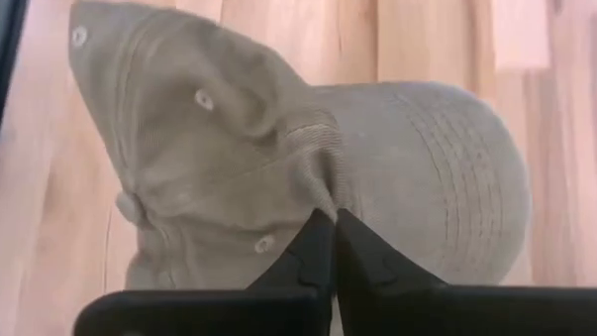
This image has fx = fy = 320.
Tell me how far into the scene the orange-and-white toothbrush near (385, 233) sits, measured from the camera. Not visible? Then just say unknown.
unknown
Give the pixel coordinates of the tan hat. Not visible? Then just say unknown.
(313, 167)
